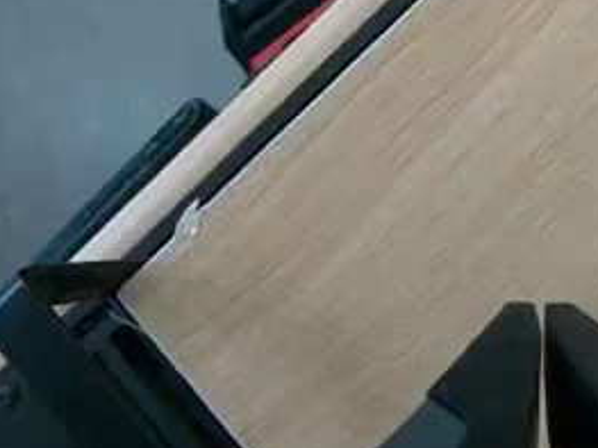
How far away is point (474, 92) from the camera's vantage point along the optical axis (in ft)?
0.436

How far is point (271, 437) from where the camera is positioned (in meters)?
0.146

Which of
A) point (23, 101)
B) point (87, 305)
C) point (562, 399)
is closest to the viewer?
point (562, 399)

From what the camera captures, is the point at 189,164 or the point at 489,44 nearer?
the point at 489,44

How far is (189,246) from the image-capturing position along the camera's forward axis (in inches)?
5.92

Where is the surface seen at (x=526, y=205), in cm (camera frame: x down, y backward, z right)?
(-0.3, -13.0, 4.1)

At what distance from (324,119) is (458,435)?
86 millimetres

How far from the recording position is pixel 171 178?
318 mm

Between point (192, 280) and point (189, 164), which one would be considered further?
point (189, 164)

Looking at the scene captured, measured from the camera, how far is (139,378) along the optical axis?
145 mm

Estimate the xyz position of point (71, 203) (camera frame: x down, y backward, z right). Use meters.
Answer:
(-0.033, -1.251, -0.340)

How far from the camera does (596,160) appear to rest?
126 millimetres

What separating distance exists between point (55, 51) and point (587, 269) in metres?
1.251

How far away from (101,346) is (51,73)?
1.206 meters

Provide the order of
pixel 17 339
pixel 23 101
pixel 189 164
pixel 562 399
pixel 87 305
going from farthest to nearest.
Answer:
1. pixel 23 101
2. pixel 189 164
3. pixel 87 305
4. pixel 17 339
5. pixel 562 399

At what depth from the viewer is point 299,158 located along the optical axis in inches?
5.64

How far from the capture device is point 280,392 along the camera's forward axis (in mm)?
145

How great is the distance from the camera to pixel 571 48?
0.127m

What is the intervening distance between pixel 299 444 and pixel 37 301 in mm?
53

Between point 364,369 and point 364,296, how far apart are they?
1.4 centimetres

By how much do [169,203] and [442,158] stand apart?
19.8cm

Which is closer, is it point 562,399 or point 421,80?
point 562,399

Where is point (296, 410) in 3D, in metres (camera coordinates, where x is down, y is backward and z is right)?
(0.035, -0.144, 0.000)
